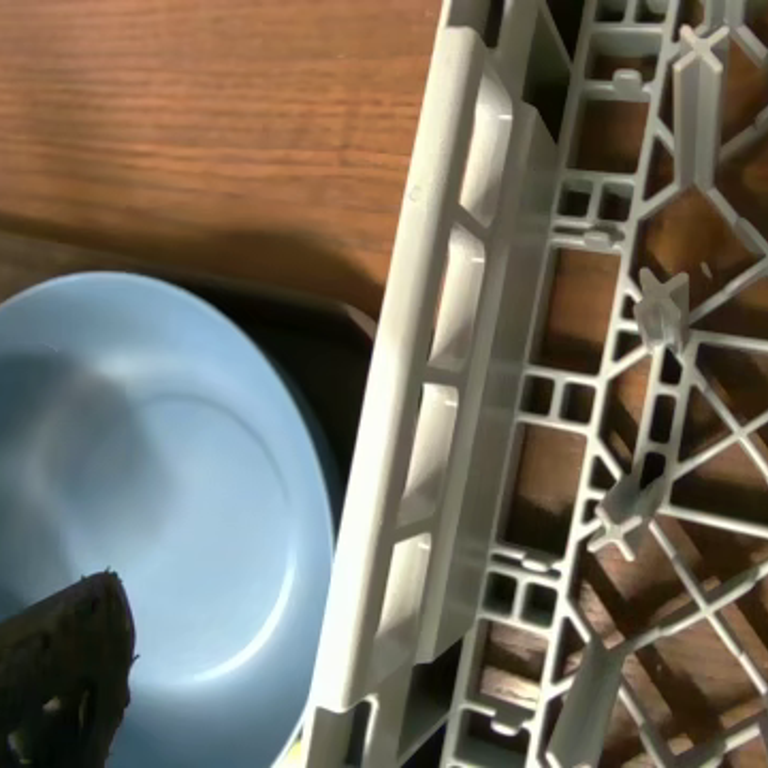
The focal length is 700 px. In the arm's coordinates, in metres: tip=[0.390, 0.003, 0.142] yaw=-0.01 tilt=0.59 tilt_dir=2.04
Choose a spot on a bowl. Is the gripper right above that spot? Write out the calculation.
Bowl: pixel (109, 451)
Spot straight below the gripper: (587, 525)
Gap right in the image ≈ -0.207 m
Gap up in the image ≈ 0.022 m
Image right, in the arm's axes = (cos(yaw), sin(yaw)) = (cos(-0.01), sin(-0.01)) = (1.000, -0.010)
Image up, in the arm's axes = (-sin(yaw), cos(yaw)) = (0.010, 1.000)
Move = gap right * image right + gap up * image up = -0.207 * (1.000, -0.010) + 0.022 * (0.010, 1.000) = (-0.207, 0.024) m
Goal = tip + move = (0.390, 0.003) + (-0.207, 0.024) = (0.183, 0.027) m
Length of the move = sqrt((-0.207)^2 + 0.024^2) = 0.208 m
Lined up (within 0.02 m)? 0.208 >= 0.02, so no
